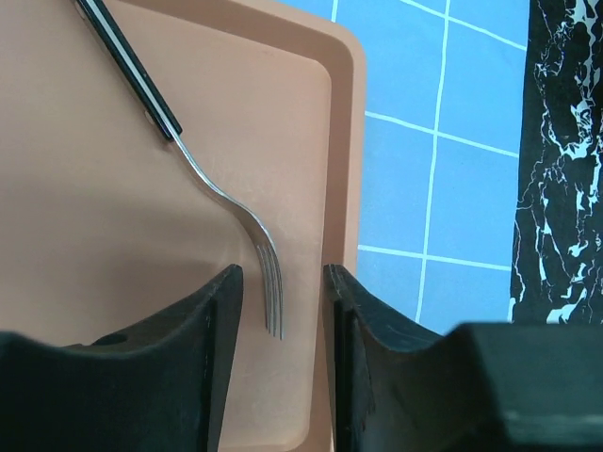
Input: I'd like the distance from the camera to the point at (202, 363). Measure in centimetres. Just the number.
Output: 8.7
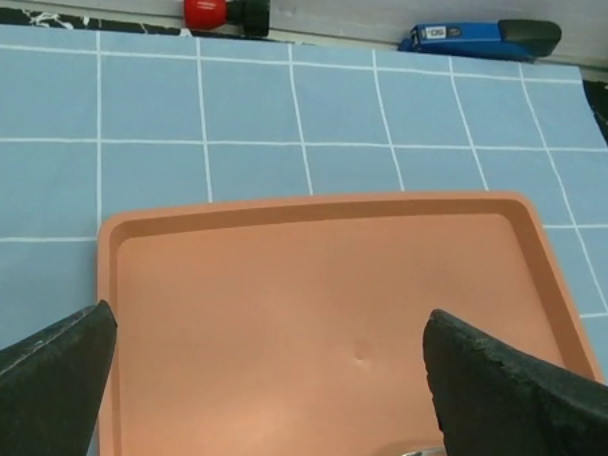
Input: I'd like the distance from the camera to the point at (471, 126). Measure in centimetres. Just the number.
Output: 50.2
